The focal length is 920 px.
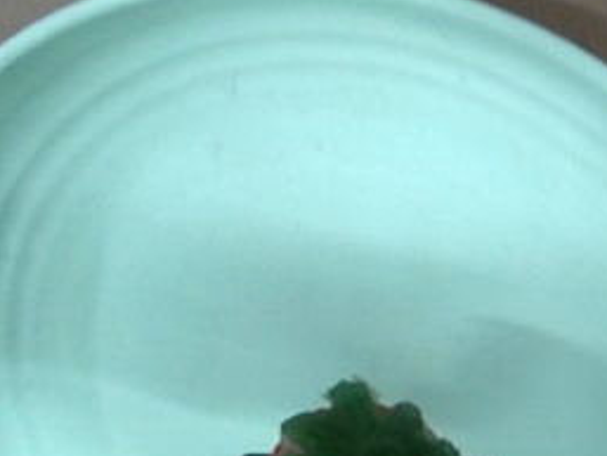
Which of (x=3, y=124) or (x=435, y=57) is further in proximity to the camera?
(x=3, y=124)

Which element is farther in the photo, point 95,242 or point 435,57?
point 95,242

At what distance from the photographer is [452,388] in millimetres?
187

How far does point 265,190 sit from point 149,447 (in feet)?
0.235

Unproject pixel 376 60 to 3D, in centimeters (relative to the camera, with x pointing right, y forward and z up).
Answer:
(1.3, 16.1, 3.0)

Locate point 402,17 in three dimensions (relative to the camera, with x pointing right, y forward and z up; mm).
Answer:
(17, 153, 36)

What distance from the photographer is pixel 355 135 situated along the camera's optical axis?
0.172 m

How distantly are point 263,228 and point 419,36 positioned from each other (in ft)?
0.174

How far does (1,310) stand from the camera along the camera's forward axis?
0.671ft

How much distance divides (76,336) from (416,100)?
95 millimetres

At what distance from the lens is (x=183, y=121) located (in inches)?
7.06

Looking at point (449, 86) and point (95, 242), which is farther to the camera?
point (95, 242)

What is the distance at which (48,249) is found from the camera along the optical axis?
0.650 ft

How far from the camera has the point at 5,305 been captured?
204mm

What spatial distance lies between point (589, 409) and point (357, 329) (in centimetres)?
4.9

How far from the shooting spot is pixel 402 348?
0.614 feet

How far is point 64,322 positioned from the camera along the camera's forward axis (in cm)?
20.7

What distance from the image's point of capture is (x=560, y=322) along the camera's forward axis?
174 mm

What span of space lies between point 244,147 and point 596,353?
0.261 feet

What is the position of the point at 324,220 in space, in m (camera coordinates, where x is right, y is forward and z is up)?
(0.005, 0.181, 0.001)
